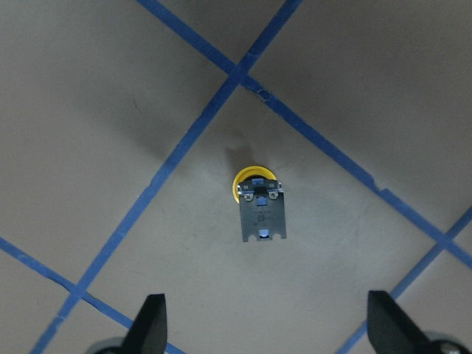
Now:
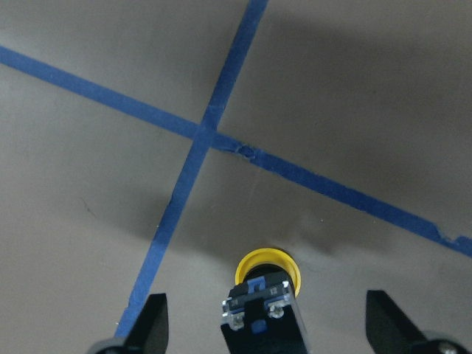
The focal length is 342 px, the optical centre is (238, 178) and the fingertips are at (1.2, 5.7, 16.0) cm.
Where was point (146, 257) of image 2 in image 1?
[171, 153]
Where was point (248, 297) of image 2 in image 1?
[255, 185]
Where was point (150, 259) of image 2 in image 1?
[174, 155]
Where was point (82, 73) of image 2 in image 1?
out of view
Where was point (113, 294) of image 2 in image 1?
[140, 174]
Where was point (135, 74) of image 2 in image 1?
[199, 11]
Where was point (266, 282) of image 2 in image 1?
[265, 181]
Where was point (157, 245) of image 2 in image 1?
[182, 146]
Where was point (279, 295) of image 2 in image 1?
[274, 188]
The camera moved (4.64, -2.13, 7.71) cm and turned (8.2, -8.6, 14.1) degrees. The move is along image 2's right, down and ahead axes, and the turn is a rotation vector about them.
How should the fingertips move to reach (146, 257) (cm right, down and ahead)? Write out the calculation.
In image 1: (171, 153)
Lens distortion: small
Without the rotation = (171, 153) rotated by (-8.2, 8.6, -14.1) degrees = (225, 212)
Parallax in x = 225 − 146 = 79 px
Pixels from centre = 225 − 238 = -13 px
Depth = (focal length × move right − pixels from centre × move ahead) ÷ parallax = (342 × 4.64 − (-13) × 7.71) ÷ 79 = (1586.88 − (-100.23)) ÷ 79 = 1687.11 ÷ 79 = 21.4 cm
Right of the camera = (x − centre x) × depth ÷ focal length = (146 − 238) × 21.4 ÷ 342 = -5.8 cm
Down from the camera = (y − centre y) × depth ÷ focal length = (257 − 178) × 21.4 ÷ 342 = 4.9 cm
From the fingertips = (right, down, depth) − fingertips = (-5.8, 4.9, 21.4) − (1.2, 5.7, 16.0) = (-7.0, -0.8, 5.4) cm
Between the fingers? no
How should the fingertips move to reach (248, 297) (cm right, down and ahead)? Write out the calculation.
In image 1: (255, 185)
Lens distortion: small
Without the rotation = (255, 185) rotated by (-8.2, 8.6, -14.1) degrees = (315, 224)
Parallax in y = 224 − 297 = -73 px
Pixels from centre = 224 − 178 = 46 px
Depth = (focal length × move down − pixels from centre × move ahead) ÷ parallax = (342 × (-2.13) − 46 × 7.71) ÷ (-73) = (-728.46 − 354.66) ÷ (-73) = -1083.12 ÷ (-73) = 14.8 cm
Right of the camera = (x − centre x) × depth ÷ focal length = (248 − 238) × 14.8 ÷ 342 = 0.4 cm
Down from the camera = (y − centre y) × depth ÷ focal length = (297 − 178) × 14.8 ÷ 342 = 5.1 cm
From the fingertips = (right, down, depth) − fingertips = (0.4, 5.1, 14.8) − (1.2, 5.7, 16.0) = (-0.8, -0.6, -1.2) cm
Between the fingers? yes
